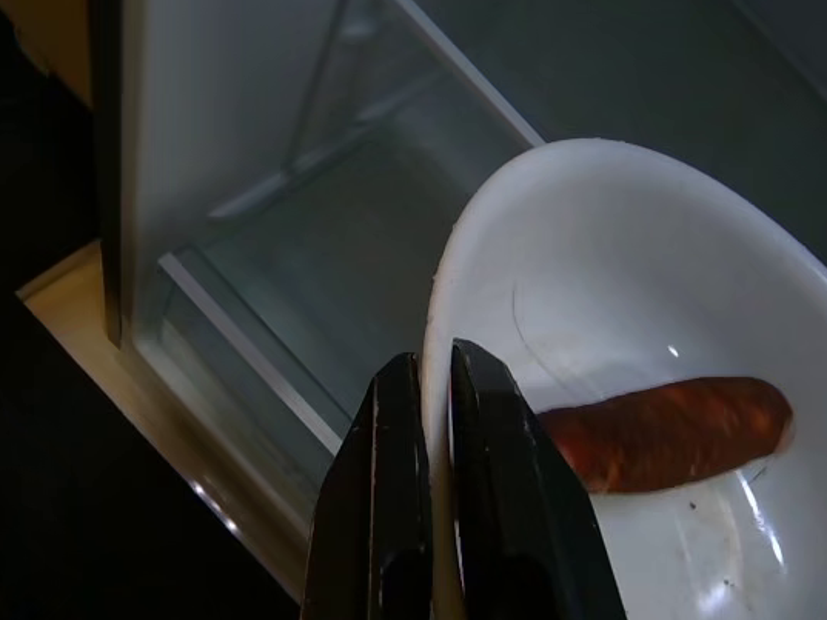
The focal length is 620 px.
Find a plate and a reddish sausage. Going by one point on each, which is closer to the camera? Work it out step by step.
Plate: pixel (655, 299), depth ≈ 17.0 cm
Reddish sausage: pixel (664, 434), depth ≈ 14.2 cm
Compare the depths: 14.2 < 17.0
Answer: reddish sausage
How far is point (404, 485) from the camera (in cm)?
7.2
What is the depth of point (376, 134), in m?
0.54
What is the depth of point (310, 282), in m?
0.49
